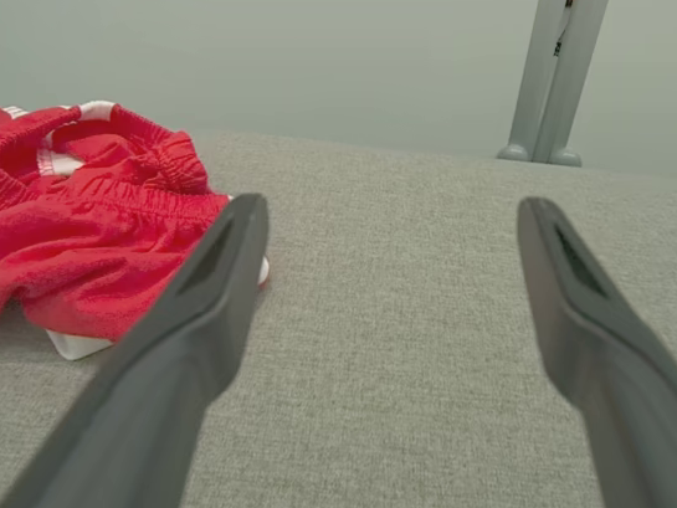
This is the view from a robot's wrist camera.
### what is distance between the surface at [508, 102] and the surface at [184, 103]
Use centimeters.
Straight line: 39.7cm.

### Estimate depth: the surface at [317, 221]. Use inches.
The surface at [317, 221] sits about 13.5in away.

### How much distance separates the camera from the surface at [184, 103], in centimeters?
Roughly 74.0cm.

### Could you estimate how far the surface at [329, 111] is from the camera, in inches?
Close to 28.8in.

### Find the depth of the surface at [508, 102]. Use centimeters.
Maybe 71.0cm.

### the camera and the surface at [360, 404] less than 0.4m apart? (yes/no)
yes

